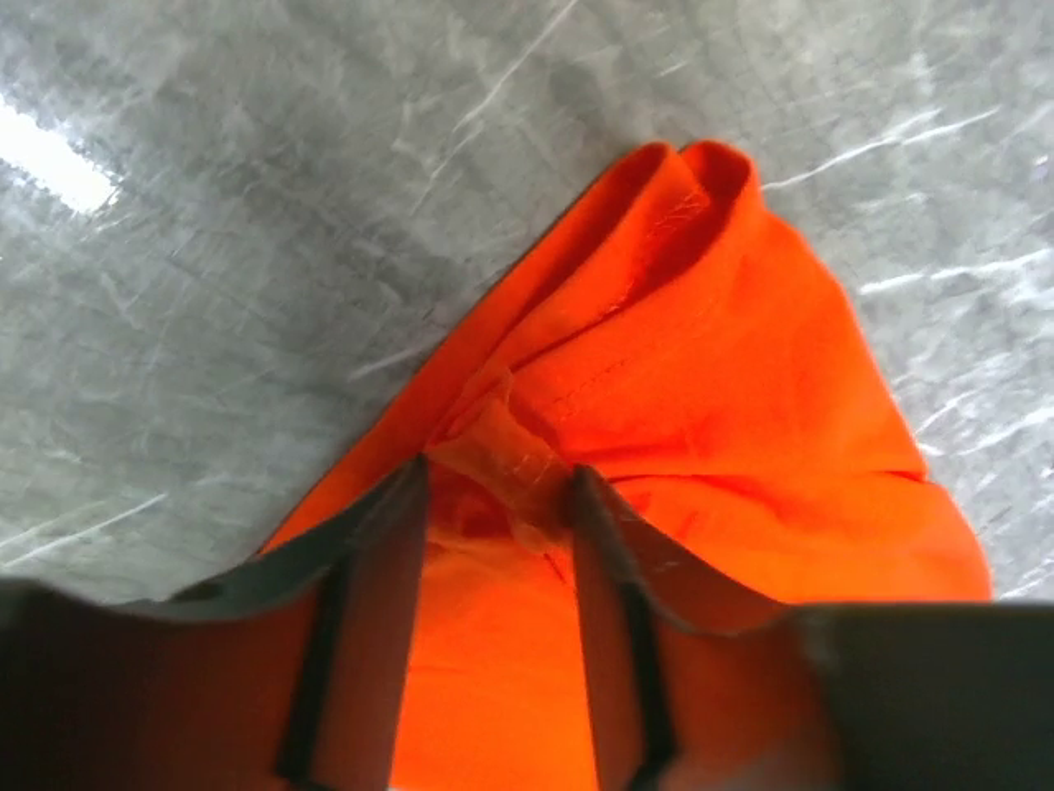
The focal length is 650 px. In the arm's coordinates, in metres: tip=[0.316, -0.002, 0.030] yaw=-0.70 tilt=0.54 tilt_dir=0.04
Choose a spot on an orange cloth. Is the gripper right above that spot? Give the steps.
Orange cloth: at (671, 345)
Where the gripper would land: (498, 474)
Gap right in the image: about 0.046 m
Gap up in the image: about 0.024 m
Image right, in the arm's axes = (cos(yaw), sin(yaw)) = (cos(-0.70), sin(-0.70)) = (0.765, -0.644)
Image up, in the arm's axes = (-sin(yaw), cos(yaw)) = (0.644, 0.765)
Move = gap right * image right + gap up * image up = 0.046 * (0.765, -0.644) + 0.024 * (0.644, 0.765) = (0.051, -0.011) m
New position = tip + move = (0.316, -0.002) + (0.051, -0.011) = (0.367, -0.013) m
Distance to move = sqrt(0.051^2 + (-0.011)^2) = 0.052 m
Lined up (within 0.02 m)? 0.052 >= 0.02, so no
